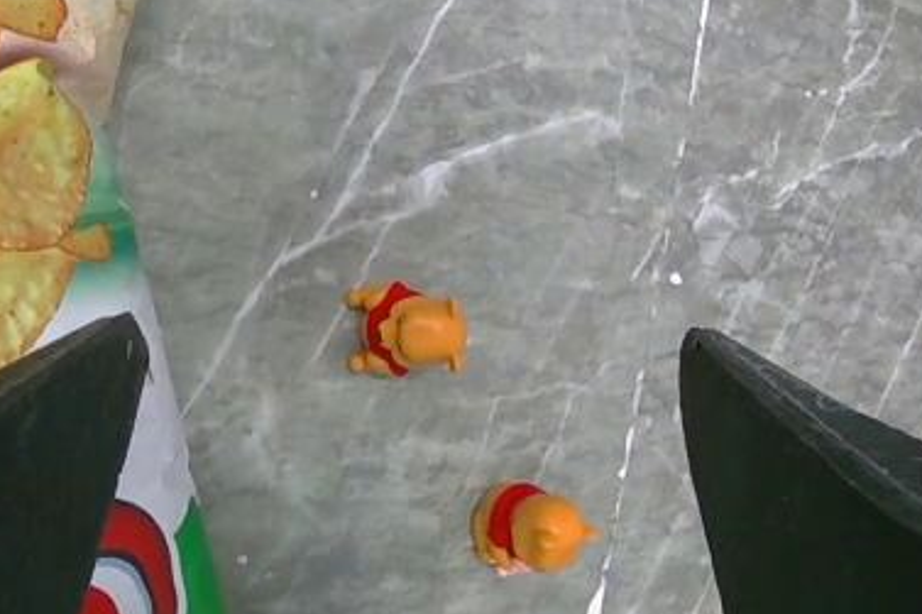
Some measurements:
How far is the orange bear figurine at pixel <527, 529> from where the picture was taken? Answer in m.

That's 0.327m.

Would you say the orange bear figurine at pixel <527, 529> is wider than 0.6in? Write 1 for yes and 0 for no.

1

